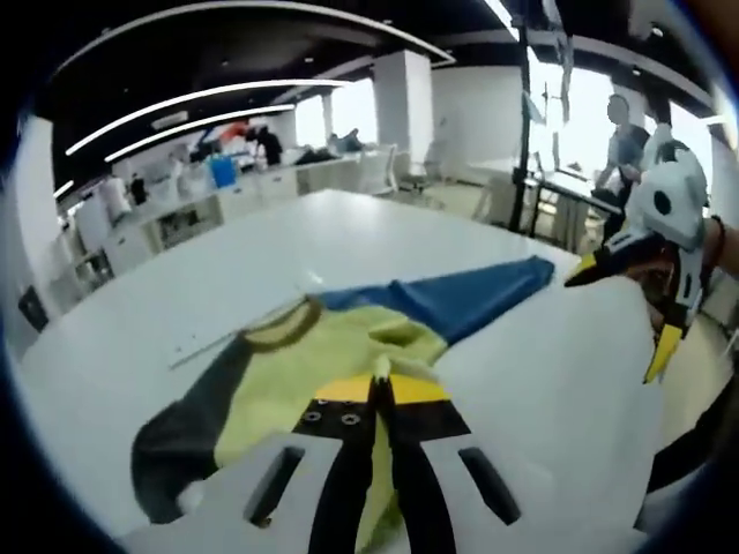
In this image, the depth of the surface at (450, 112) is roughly 4025 millimeters.
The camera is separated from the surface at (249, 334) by 296 millimeters.
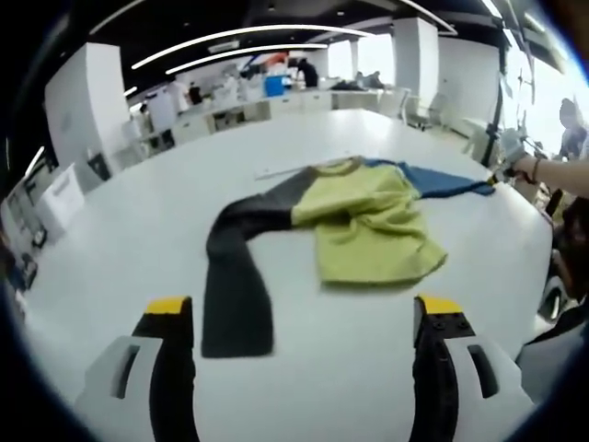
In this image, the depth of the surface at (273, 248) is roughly 279 millimeters.
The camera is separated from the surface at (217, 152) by 615 millimeters.
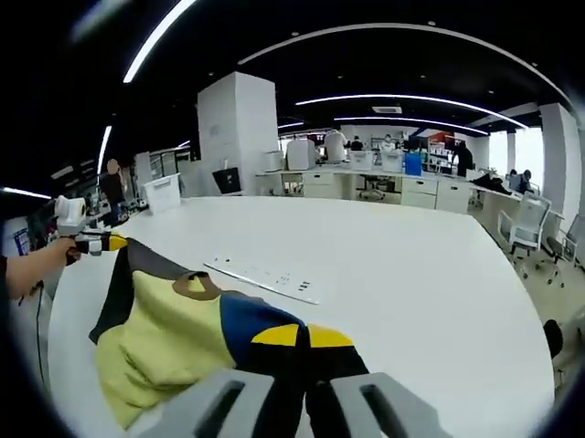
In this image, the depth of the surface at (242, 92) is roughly 2208 millimeters.
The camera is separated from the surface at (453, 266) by 308 millimeters.
